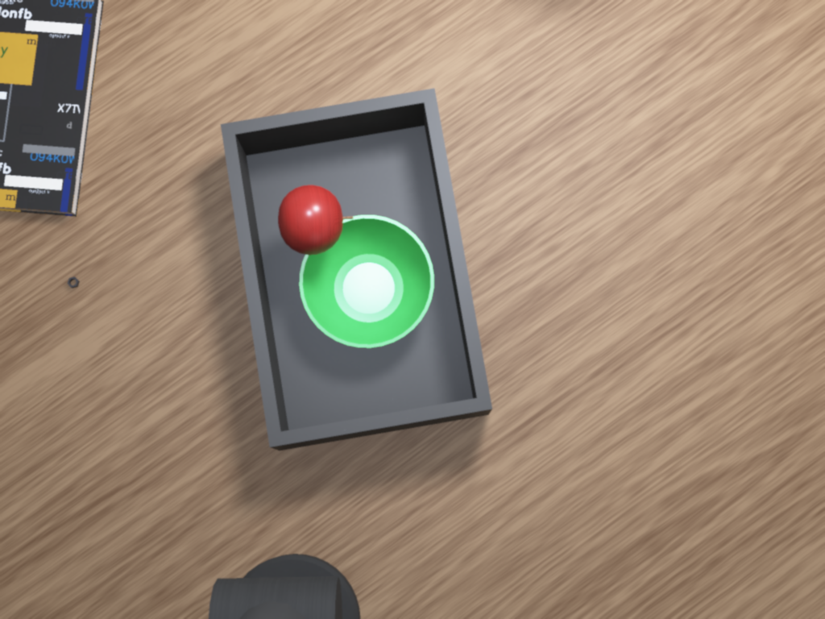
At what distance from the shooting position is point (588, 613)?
1166 mm

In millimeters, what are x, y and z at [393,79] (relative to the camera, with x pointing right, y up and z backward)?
(-19, 227, -1247)

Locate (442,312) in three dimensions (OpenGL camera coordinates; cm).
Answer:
(2.9, -0.3, -120.8)

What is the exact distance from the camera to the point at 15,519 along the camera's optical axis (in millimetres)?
1186

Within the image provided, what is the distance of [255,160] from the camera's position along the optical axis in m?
1.233

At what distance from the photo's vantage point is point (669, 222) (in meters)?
1.221

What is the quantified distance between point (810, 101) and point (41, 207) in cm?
75.3

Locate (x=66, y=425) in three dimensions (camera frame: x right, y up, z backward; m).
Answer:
(-0.328, -0.110, -1.199)

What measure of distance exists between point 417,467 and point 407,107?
1.102ft

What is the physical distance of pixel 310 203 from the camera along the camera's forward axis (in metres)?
1.118

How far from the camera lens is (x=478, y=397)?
3.683 ft

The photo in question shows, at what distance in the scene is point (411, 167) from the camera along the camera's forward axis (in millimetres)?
1230

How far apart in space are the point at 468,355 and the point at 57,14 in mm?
529

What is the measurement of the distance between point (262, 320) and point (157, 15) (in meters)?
0.348

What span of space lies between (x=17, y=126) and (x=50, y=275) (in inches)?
5.81

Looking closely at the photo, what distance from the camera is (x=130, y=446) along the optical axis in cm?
119.5

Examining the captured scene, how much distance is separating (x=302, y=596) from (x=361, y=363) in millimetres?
265

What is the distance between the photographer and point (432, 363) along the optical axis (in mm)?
1200
